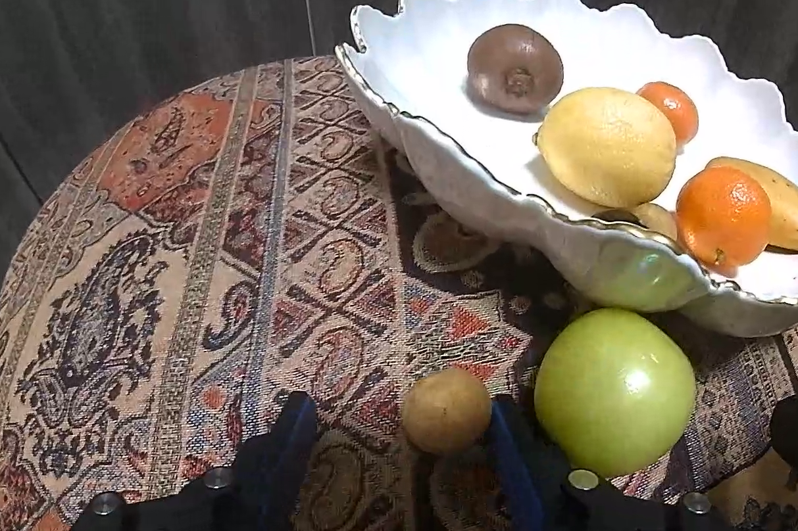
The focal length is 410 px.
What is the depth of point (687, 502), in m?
0.062
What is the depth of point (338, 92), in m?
0.240
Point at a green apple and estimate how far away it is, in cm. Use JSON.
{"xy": [614, 392], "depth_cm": 8.7}
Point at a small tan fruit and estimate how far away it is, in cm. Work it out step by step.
Location: (447, 410)
Endpoints: (402, 427), (491, 398)
Size in pixels = sqrt((491 - 402)**2 + (427 - 398)**2) = 94 px
Physical size ~ 2.6 cm
Distance = focal length * physical size / size in pixels = 410 * 2.6 / 94 = 11.3 cm
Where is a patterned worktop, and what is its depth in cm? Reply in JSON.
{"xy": [156, 261], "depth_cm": 15.8}
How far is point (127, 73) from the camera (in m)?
0.306
